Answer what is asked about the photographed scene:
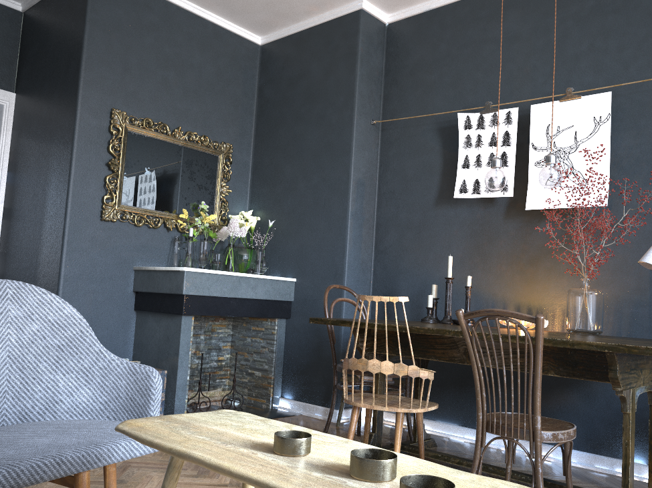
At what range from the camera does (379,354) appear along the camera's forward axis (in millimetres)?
3111

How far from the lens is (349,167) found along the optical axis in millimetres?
4228

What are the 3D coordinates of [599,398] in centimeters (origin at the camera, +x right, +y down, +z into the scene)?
(149, 84, 322)

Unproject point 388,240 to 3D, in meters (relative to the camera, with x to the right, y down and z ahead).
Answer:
(0.46, -0.02, 4.30)

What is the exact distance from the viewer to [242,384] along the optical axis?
4557 millimetres

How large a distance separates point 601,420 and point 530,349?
153cm

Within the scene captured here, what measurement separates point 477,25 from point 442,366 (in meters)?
2.30

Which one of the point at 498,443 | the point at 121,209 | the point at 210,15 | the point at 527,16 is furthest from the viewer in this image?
the point at 210,15

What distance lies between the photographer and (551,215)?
139 inches

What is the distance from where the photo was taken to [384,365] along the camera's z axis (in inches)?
99.8

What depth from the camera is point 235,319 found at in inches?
185

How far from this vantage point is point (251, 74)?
4987 millimetres

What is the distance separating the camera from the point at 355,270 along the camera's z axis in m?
4.21

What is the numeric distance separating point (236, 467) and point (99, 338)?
335 cm

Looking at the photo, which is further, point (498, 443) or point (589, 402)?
point (498, 443)

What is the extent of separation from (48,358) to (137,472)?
108 cm

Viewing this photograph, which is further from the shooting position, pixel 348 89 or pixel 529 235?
pixel 348 89

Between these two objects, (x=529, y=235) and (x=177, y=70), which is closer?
(x=529, y=235)

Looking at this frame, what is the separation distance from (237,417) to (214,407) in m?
3.04

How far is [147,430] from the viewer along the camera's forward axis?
3.56 ft

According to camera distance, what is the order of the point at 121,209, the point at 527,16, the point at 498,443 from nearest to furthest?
the point at 498,443 < the point at 527,16 < the point at 121,209

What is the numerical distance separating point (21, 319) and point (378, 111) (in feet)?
10.7

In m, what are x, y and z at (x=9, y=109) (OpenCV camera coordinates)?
(-2.45, -1.04, 4.59)
